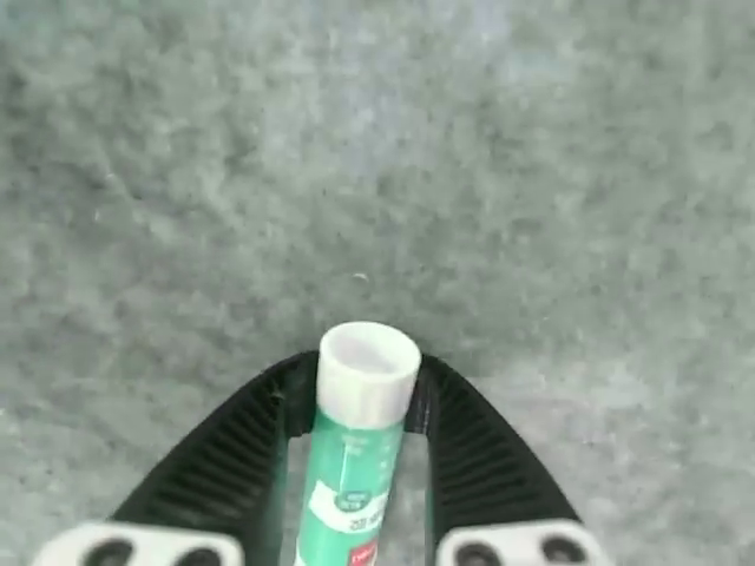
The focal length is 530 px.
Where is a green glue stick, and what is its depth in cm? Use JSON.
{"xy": [368, 366], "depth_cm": 10.5}
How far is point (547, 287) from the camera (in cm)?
11.2
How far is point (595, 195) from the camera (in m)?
0.103
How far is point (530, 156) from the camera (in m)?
0.099
